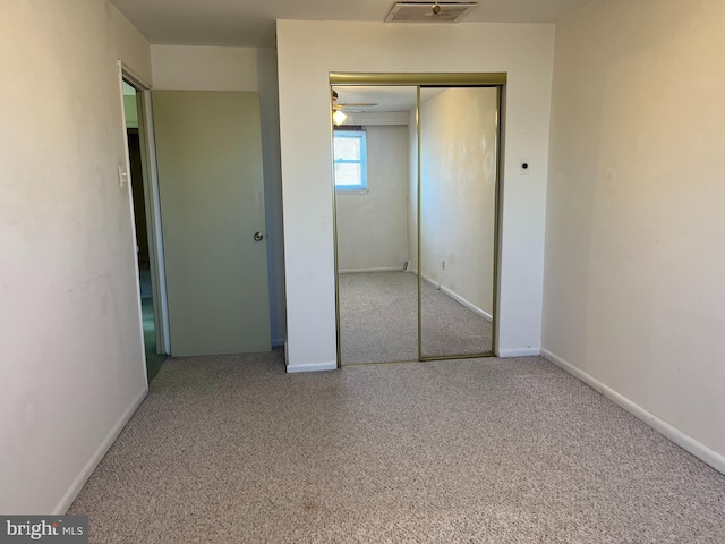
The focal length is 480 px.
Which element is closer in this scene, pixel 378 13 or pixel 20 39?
pixel 20 39

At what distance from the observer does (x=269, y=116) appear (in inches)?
157

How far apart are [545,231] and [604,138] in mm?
889

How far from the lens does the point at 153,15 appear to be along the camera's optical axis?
10.2 feet

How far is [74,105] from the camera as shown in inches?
90.1

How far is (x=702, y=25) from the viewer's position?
2250 millimetres

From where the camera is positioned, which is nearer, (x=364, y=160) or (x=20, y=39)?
(x=20, y=39)

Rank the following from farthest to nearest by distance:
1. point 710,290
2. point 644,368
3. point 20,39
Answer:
point 644,368
point 710,290
point 20,39

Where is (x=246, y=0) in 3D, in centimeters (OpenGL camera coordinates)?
(-70, 163, -289)

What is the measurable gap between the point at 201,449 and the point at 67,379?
77 cm

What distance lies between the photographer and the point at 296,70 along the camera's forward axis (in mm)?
3320

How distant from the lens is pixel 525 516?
1.95 meters

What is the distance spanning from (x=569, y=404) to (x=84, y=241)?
2.87 meters

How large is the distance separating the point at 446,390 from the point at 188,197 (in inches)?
97.1

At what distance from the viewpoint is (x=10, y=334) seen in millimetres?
1663

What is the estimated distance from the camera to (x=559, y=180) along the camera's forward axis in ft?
11.4

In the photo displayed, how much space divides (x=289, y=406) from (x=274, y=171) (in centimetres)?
201

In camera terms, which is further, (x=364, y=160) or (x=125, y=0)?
(x=364, y=160)

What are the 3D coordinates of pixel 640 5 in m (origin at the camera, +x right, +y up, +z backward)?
(1.52, 1.46, -2.62)

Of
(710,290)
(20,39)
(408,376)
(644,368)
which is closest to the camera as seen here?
(20,39)

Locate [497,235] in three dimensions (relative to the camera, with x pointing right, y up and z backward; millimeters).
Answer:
(1054, 287, -3732)

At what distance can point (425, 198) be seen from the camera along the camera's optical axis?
3.76 metres

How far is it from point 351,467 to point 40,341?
1450mm
